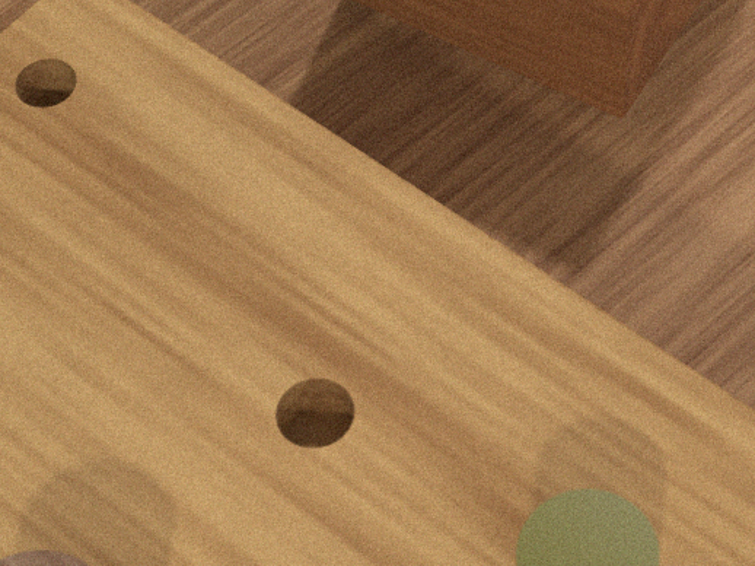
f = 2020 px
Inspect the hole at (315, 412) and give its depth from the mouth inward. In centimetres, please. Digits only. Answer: 0.7
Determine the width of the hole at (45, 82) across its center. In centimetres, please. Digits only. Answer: 0.7
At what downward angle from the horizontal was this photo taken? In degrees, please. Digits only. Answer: 58
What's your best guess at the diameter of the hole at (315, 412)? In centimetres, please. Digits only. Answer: 0.8
